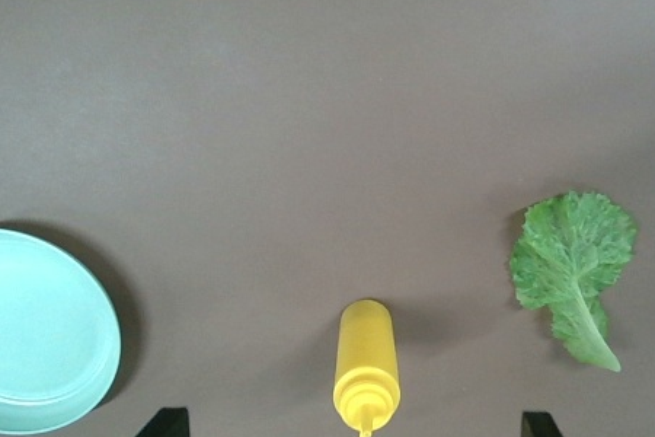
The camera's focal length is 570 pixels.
Switching this landscape shot to portrait by rotating it 90 degrees to the left, is the yellow squeeze bottle at column 367, row 391 below or above the green lettuce leaf?
[A] above
[B] below
B
Cutting away the image from the bottom up, is the yellow squeeze bottle at column 367, row 391 gone before the green lettuce leaf?
[A] no
[B] yes
B
With pixel rows counted downward from the top edge, which has the larger row number, the yellow squeeze bottle at column 367, row 391 or the green lettuce leaf?
[A] the green lettuce leaf
[B] the yellow squeeze bottle
B
Is it false that the green lettuce leaf sits right of the photo's centre?
[A] no
[B] yes
A
